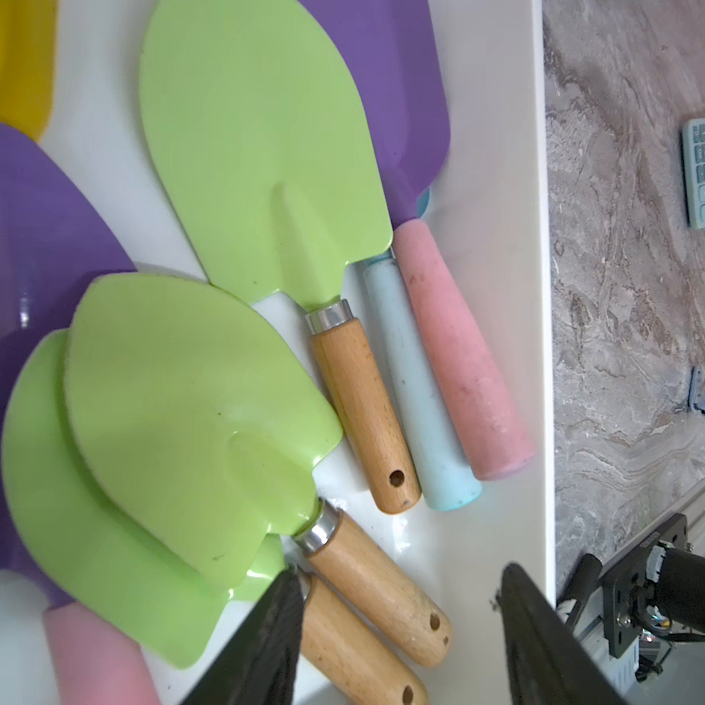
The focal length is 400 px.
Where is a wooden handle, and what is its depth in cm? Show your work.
Location: (350, 373)
Edges: (333, 327), (403, 511)
Size in the image = sqrt((403 - 333)**2 + (511 - 327)**2) = 197 px
Physical size ~ 7.7 cm
Depth = focal length * physical size / size in the image = 400 * 7.7 / 197 = 15.6 cm
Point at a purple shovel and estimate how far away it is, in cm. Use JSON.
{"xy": [382, 33], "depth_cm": 16.4}
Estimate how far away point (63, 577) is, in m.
0.10
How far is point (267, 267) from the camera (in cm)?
14.7
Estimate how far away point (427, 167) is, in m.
0.17
